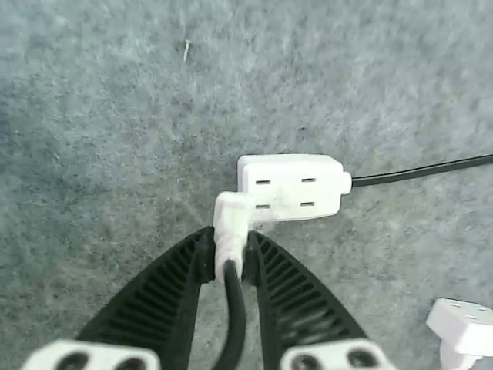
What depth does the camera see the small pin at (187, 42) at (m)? It's 0.154 meters away.
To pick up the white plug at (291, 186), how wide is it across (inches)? Just about 1.2 inches.
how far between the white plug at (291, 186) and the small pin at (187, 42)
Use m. ~0.080 meters
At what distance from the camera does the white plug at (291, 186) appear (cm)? It's 16.2 centimeters away.
